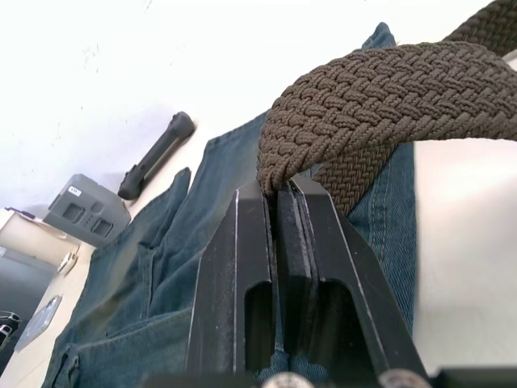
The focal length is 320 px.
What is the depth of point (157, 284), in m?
0.340
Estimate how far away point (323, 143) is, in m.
0.077
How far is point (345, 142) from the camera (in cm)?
7.6
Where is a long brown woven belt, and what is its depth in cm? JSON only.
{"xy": [347, 112], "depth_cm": 7.7}
